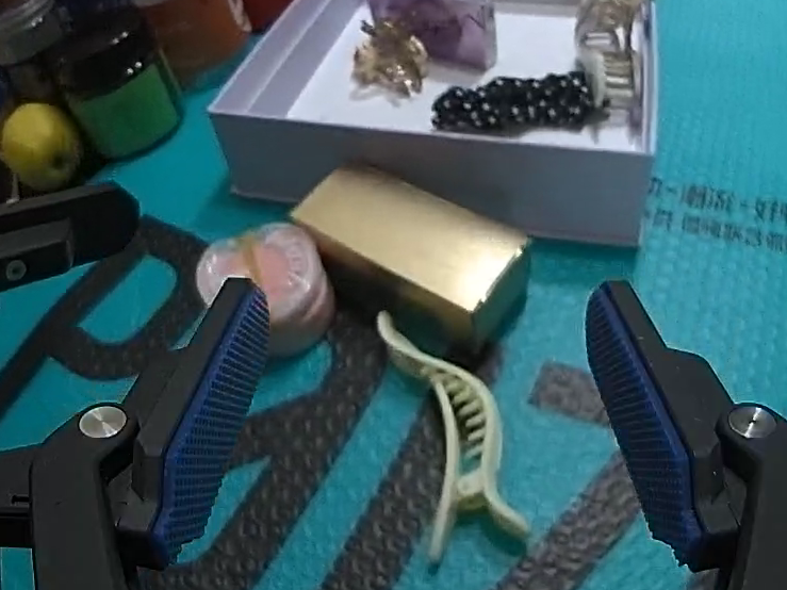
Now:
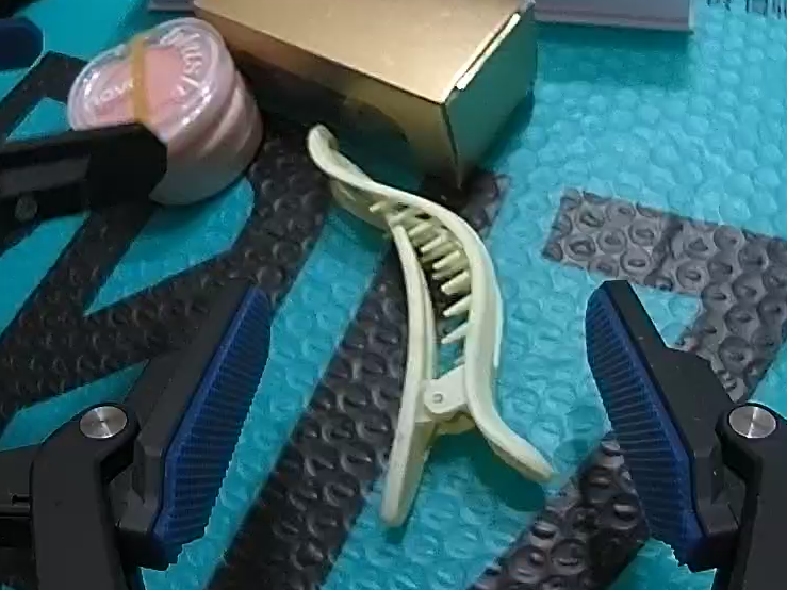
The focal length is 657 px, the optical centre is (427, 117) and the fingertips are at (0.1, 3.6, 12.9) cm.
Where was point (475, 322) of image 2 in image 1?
[487, 441]
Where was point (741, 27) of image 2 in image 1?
[676, 242]
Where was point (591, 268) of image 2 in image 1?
[559, 411]
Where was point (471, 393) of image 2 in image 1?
[484, 483]
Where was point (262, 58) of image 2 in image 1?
[340, 260]
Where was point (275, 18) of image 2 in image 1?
[355, 237]
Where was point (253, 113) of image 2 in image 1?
[331, 295]
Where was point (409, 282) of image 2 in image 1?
[445, 417]
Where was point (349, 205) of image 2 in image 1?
[402, 365]
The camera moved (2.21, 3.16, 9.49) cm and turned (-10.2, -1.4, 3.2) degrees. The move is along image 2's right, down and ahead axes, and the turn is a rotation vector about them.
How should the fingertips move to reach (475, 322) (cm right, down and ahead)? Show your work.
Match in image 1: (487, 441)
Lens distortion: too large to triangulate
Depth by eye ≈ 13.6 cm
Right of the camera ≈ 1.0 cm
Down from the camera ≈ 4.4 cm
Offset = (right, down, depth) − fingertips = (1.0, 4.4, 13.6) − (0.1, 3.6, 12.9) = (0.9, 0.8, 0.7) cm
Between the fingers? yes
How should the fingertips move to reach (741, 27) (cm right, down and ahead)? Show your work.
Match in image 1: (676, 242)
Lens distortion: too large to triangulate
Depth by eye ≈ 20.7 cm
Right of the camera ≈ 10.8 cm
Down from the camera ≈ -3.1 cm
Offset = (right, down, depth) − fingertips = (10.8, -3.1, 20.7) − (0.1, 3.6, 12.9) = (10.7, -6.7, 7.8) cm
Between the fingers? no
